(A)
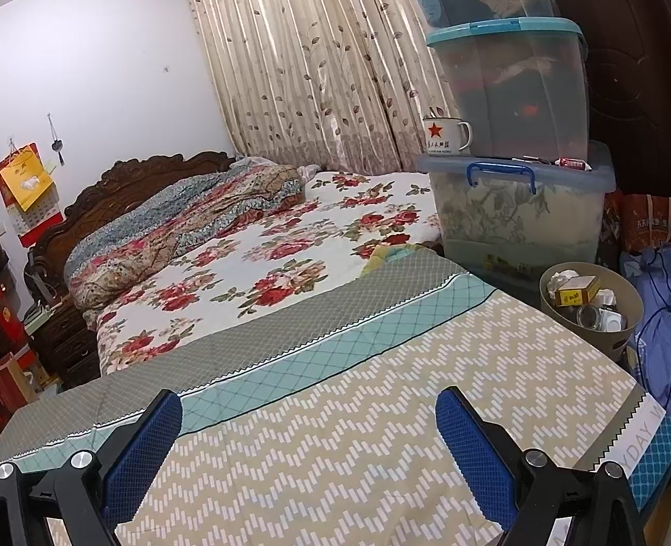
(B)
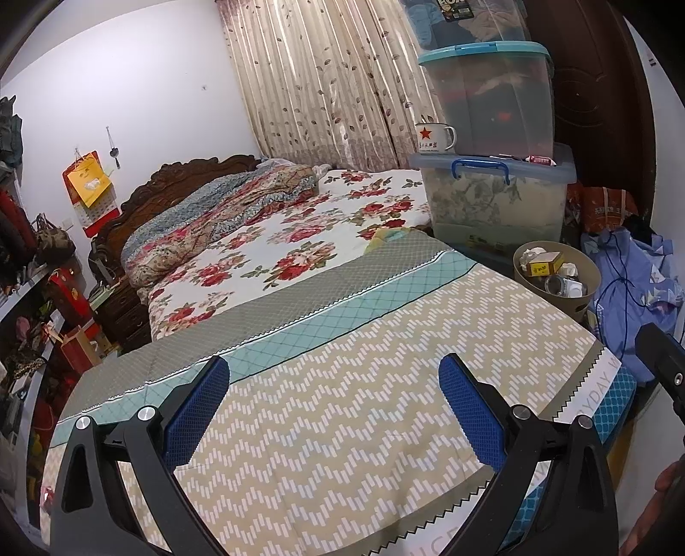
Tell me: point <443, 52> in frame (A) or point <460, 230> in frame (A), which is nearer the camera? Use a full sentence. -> Of the two, point <443, 52> in frame (A) and point <460, 230> in frame (A), the one nearest the camera is point <443, 52> in frame (A).
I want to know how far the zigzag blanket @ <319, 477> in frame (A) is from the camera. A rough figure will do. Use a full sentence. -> The scene depth at the zigzag blanket @ <319, 477> in frame (A) is 259 mm.
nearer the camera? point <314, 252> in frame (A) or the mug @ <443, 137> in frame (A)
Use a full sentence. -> Between the mug @ <443, 137> in frame (A) and point <314, 252> in frame (A), the nearer to the camera turns out to be the mug @ <443, 137> in frame (A).
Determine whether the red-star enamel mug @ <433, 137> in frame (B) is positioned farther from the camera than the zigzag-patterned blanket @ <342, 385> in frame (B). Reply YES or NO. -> YES
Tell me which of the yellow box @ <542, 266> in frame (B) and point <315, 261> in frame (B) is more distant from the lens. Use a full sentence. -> Comparing the yellow box @ <542, 266> in frame (B) with point <315, 261> in frame (B), the object at greater depth is point <315, 261> in frame (B).
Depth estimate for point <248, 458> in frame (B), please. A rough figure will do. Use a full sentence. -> The distance between the lens and point <248, 458> in frame (B) is 249 mm.
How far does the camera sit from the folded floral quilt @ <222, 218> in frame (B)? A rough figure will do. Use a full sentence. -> The folded floral quilt @ <222, 218> in frame (B) is at a depth of 1406 mm.
